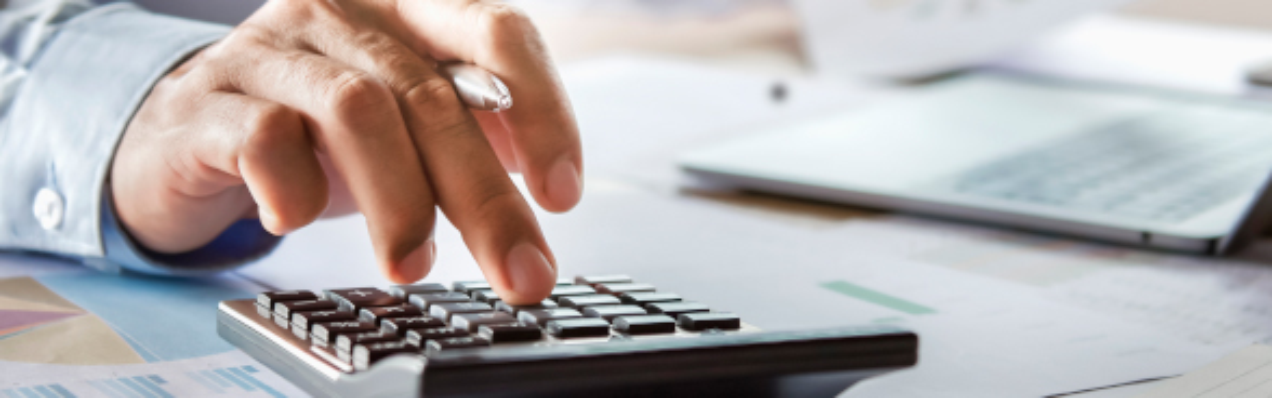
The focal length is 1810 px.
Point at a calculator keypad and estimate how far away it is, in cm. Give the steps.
Position in the image: (483, 319)
Edge pixels: (262, 314), (738, 319)
Apparent size = √((738 - 262)² + (319 - 314)²) = 476 px
Physical size ≈ 13.5 cm
Depth = focal length · physical size / apparent size = 1810 · 13.5 / 476 = 51.3 cm
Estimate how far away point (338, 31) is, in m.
0.603
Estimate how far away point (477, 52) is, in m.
0.600
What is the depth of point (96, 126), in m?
0.653
